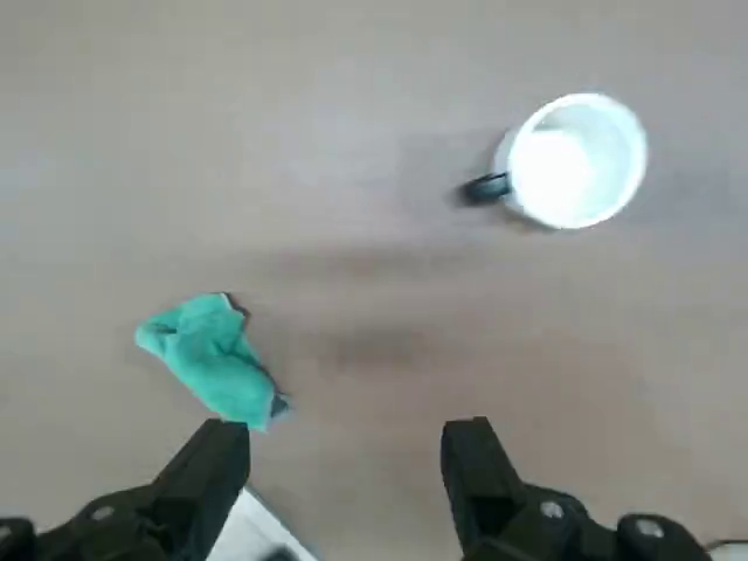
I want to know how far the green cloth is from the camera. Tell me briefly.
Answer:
Approximately 412 millimeters.
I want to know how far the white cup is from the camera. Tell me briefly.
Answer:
Approximately 393 millimeters.
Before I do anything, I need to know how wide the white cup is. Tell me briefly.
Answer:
I'd say 98 millimeters.
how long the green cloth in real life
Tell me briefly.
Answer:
Maybe 134 millimeters.
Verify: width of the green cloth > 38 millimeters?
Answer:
yes
